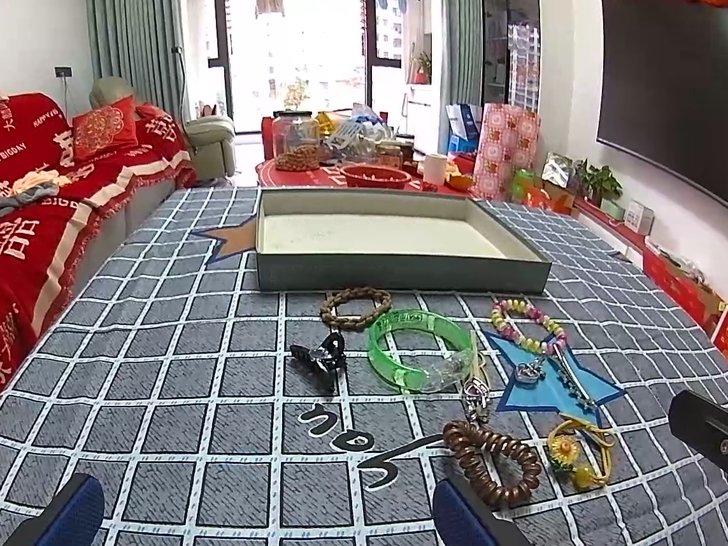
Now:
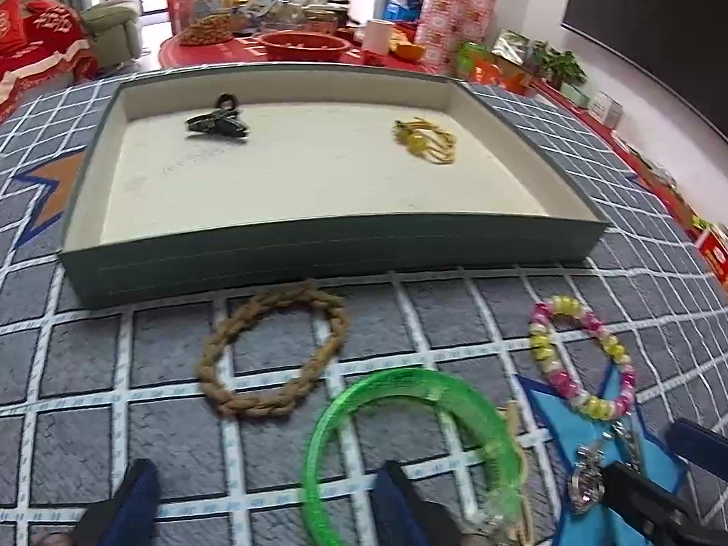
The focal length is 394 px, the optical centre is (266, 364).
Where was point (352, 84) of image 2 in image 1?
[409, 203]
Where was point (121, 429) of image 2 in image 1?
[282, 328]
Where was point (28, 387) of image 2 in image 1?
[228, 313]
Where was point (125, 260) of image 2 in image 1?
[289, 263]
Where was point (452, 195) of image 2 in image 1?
hidden
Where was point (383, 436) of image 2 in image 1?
[406, 340]
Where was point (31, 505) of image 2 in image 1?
[229, 351]
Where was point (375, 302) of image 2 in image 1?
[405, 299]
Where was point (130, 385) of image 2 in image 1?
[286, 315]
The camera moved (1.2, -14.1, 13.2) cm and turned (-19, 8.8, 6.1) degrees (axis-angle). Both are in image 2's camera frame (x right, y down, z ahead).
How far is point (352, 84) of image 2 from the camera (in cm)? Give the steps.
Same point in image 1: (409, 203)
Lens distortion: too large to triangulate
Depth by eye: about 26.3 cm
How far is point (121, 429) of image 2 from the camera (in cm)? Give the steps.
Same point in image 1: (282, 328)
Lens distortion: too large to triangulate
Depth by eye: about 13.3 cm
